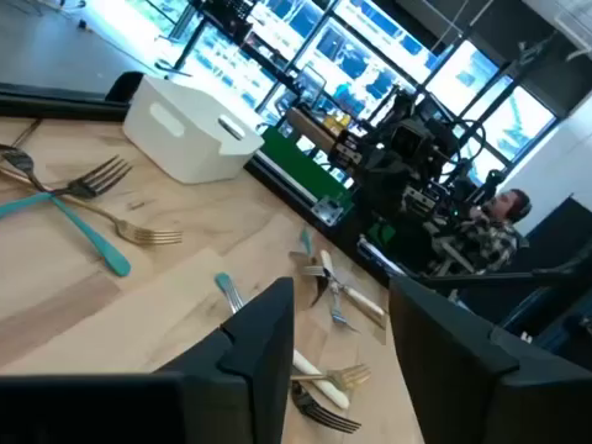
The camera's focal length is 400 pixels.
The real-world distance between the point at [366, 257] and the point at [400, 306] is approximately 679 millimeters.
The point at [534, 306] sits 706 millimeters from the camera.
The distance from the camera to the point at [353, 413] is 386 millimeters.
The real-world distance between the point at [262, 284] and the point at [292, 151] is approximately 1589 millimeters.
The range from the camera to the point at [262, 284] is 472 millimeters.
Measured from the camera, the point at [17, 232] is 301 millimeters away.
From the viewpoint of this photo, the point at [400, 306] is 95 millimeters away.
